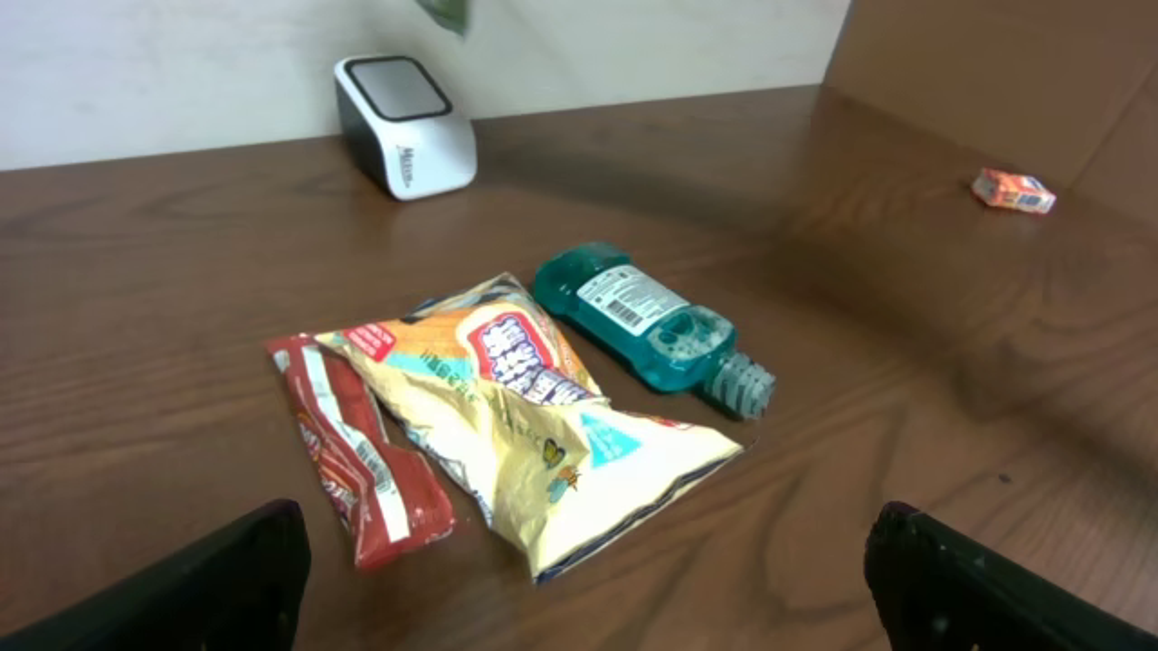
From the image, the width of the white scanner is estimated at 11cm.
The actual length of the teal Listerine bottle is close to 17cm.
Side to side, the width of the teal Listerine bottle is about 6cm.
A straight line from the teal Listerine bottle located at [673, 340] to the cream snack bag located at [569, 467] would be 14cm long.
